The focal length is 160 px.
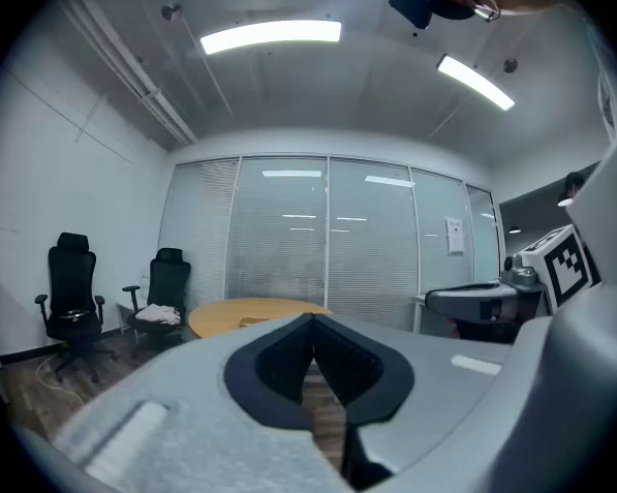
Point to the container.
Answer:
(253,320)

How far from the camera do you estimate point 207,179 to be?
1738 mm

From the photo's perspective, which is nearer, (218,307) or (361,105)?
(218,307)

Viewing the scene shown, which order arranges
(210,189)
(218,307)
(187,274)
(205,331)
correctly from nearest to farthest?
(205,331)
(218,307)
(187,274)
(210,189)

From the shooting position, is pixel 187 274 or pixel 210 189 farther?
pixel 210 189

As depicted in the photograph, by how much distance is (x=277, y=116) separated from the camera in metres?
1.84

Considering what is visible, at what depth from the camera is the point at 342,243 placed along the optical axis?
5.439 ft

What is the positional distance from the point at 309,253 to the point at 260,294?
0.68 m

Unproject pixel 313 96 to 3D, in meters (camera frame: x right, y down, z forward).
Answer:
(0.068, -2.384, 1.874)

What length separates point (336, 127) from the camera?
1.82 meters

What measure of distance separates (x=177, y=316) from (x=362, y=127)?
320.4 centimetres

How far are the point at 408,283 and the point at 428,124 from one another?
2688 millimetres

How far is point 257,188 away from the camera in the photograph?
1.73 metres

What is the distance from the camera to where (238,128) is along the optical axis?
5.989 feet

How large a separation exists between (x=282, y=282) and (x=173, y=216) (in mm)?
1716

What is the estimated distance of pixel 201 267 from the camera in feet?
5.35

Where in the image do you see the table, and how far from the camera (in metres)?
[229, 311], 1.007 metres

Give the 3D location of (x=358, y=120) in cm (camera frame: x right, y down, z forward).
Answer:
(72.4, -185.4, 183.3)

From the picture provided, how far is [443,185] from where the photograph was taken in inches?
68.87
